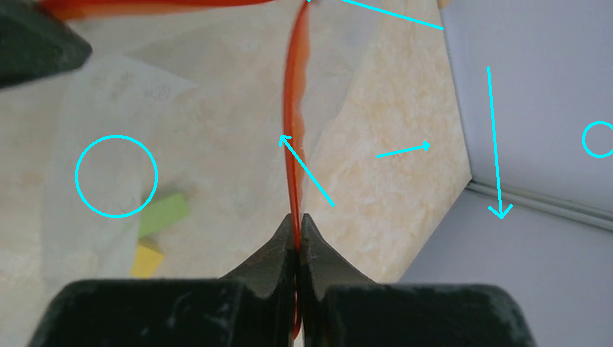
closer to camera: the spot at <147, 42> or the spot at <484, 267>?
the spot at <147, 42>
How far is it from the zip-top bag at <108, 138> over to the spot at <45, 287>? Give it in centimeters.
around 12.8 cm
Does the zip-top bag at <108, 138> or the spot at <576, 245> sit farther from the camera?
the spot at <576, 245>
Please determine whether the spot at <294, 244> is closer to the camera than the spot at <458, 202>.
yes
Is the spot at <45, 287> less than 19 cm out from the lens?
no
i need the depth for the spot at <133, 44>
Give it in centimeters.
around 23.6 cm
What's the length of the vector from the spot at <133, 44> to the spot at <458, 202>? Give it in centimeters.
around 69.5 cm
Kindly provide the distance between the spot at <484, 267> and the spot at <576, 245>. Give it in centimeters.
around 15.4 cm
